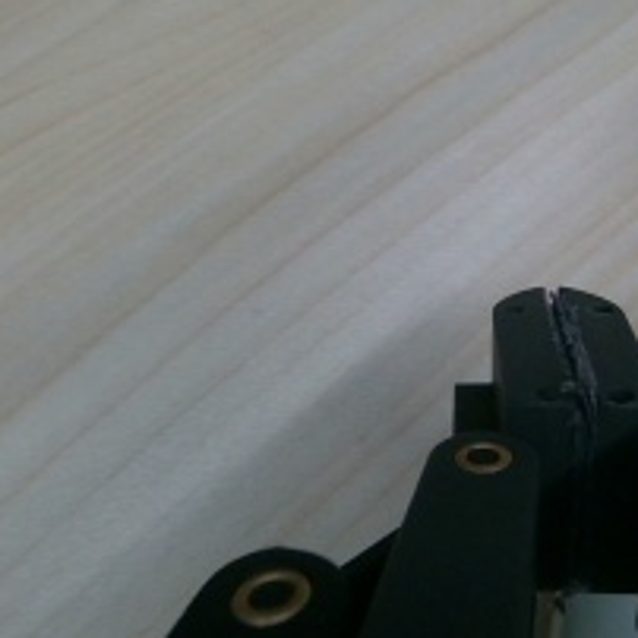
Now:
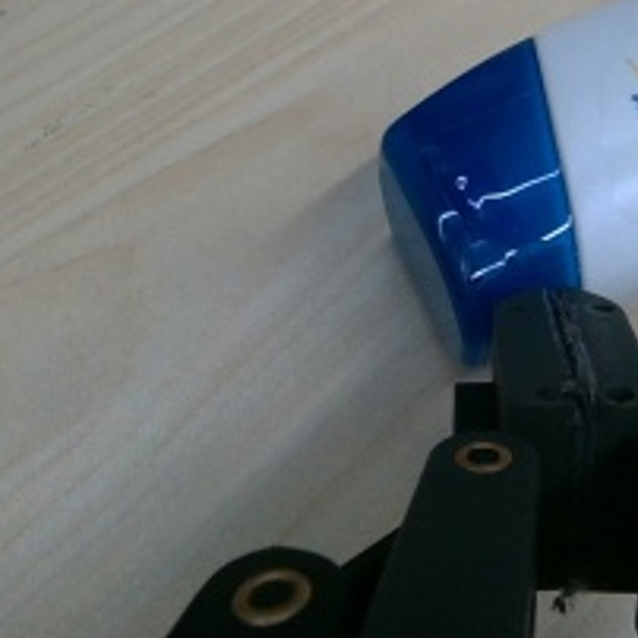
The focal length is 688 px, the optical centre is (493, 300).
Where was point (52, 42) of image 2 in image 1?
out of view
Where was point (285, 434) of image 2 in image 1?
out of view
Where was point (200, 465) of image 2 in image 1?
out of view
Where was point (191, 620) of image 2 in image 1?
on the gripper
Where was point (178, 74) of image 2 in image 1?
out of view
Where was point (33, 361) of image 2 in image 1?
out of view
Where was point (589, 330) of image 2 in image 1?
on the gripper
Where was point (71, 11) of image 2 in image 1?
out of view
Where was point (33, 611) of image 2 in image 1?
out of view
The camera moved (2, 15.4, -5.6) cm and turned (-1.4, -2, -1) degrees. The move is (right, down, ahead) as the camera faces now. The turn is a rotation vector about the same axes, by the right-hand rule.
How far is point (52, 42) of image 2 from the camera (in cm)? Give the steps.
In image 1: out of view, so can't triangulate
Depth by eye ≈ 15.0 cm
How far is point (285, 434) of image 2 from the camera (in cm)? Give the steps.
In image 1: out of view, so can't triangulate
Depth by eye ≈ 12.6 cm
